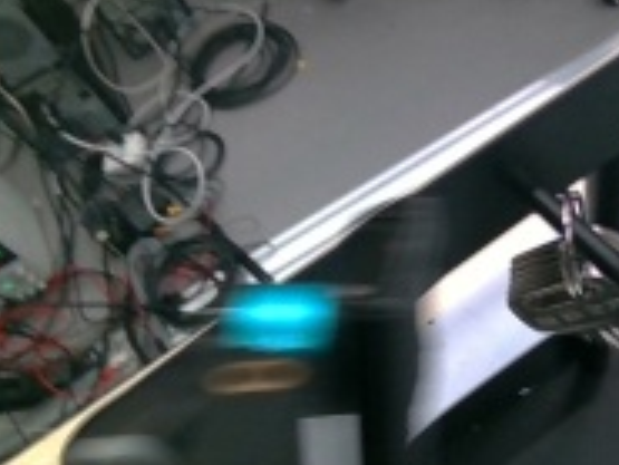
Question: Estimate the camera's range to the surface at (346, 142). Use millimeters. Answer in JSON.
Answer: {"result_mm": 1304}

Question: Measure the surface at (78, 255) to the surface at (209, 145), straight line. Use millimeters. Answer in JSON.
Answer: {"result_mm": 292}

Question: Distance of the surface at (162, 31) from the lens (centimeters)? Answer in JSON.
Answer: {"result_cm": 156.4}

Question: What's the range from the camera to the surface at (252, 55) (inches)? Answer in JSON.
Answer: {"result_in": 57.4}

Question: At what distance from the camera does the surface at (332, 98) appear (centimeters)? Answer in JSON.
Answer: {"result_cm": 136.7}

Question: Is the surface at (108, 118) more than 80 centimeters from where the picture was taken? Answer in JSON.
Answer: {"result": true}

